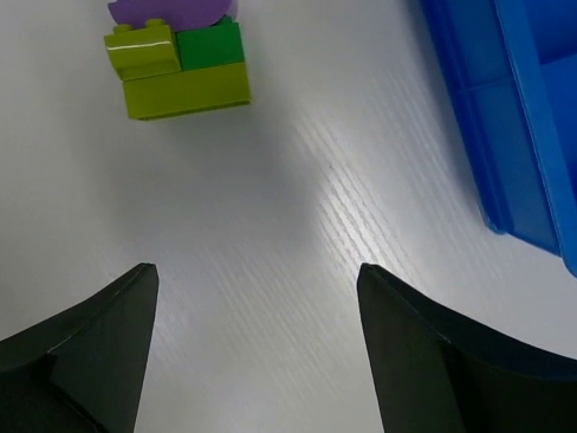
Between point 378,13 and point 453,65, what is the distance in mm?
50

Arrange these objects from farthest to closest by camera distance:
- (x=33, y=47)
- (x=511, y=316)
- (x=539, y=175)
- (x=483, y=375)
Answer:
(x=511, y=316), (x=33, y=47), (x=539, y=175), (x=483, y=375)

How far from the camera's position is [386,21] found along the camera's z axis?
25.7 cm

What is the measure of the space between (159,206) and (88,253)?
2.05 inches

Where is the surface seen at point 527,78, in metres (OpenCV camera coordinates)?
(0.093, -0.054, 0.183)

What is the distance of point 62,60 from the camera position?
0.831 feet

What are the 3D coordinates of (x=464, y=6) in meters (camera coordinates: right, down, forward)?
(0.081, -0.097, 0.215)

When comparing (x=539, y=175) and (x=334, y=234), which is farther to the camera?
(x=334, y=234)

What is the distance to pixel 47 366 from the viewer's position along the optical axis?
0.239 feet

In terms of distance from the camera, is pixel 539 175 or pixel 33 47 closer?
pixel 539 175

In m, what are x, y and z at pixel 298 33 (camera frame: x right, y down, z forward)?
(0.005, -0.101, 0.256)

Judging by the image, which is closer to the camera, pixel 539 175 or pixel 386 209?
pixel 539 175

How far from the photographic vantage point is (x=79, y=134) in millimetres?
260

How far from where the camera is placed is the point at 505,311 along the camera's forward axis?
0.286 m

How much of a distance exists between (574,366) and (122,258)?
0.246m

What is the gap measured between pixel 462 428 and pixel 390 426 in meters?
0.046

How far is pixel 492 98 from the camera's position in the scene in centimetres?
22.2

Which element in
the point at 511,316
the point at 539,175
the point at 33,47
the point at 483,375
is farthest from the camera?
the point at 511,316

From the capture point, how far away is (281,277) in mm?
277

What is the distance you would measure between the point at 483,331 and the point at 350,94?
0.634 ft

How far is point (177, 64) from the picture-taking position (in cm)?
22.2

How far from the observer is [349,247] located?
0.906ft

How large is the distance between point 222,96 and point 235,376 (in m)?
0.168
